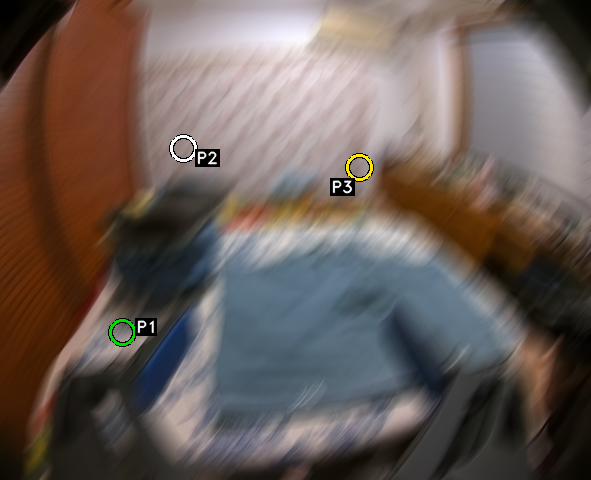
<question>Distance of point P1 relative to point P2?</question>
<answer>Roughly 2.07 meters.</answer>
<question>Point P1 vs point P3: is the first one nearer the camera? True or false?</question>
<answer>True.</answer>
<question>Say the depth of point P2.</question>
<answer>Roughly 1.84 meters.</answer>
